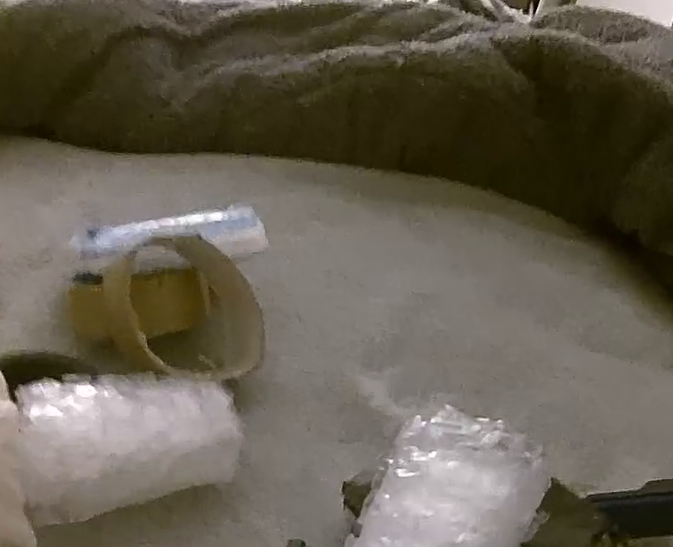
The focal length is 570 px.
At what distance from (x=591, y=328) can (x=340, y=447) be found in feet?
0.464

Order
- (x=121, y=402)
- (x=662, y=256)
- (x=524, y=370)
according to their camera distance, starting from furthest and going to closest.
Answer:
(x=662, y=256), (x=524, y=370), (x=121, y=402)

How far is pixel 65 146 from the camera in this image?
12.86 inches

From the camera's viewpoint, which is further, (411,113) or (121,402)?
(411,113)

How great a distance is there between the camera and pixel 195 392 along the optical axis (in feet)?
0.463

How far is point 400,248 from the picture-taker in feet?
0.870

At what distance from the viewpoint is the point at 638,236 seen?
0.976ft

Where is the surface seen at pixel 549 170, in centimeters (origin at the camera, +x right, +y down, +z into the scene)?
(13.0, -6.9, 33.9)

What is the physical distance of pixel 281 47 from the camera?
0.360 metres

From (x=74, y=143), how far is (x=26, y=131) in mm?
47

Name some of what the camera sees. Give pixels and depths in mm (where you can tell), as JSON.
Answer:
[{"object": "blue-white packet", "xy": [222, 228], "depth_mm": 195}, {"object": "cardboard tape ring", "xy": [192, 318]}, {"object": "dark fleece blanket", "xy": [415, 75], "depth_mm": 334}, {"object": "pack", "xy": [564, 532], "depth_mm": 116}]

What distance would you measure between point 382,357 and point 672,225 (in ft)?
0.618

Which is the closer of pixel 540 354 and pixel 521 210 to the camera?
pixel 540 354

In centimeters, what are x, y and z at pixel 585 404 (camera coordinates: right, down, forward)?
(9.2, 4.6, 19.4)

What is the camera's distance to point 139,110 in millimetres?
333

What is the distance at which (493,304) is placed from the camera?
0.789ft

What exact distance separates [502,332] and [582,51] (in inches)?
7.78

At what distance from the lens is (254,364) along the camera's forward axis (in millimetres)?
175
